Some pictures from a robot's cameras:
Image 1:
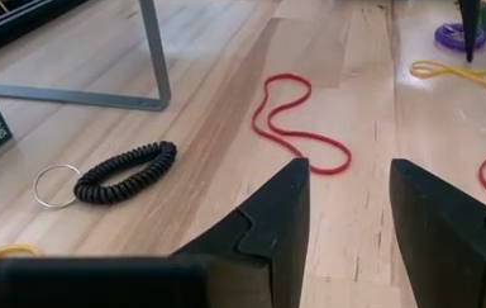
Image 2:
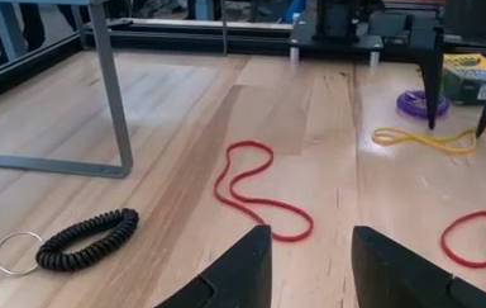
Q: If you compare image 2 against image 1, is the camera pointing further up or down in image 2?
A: Up.
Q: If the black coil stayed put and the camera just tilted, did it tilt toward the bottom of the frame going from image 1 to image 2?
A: No.
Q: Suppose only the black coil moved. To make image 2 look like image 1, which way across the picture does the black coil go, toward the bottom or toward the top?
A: Toward the top.
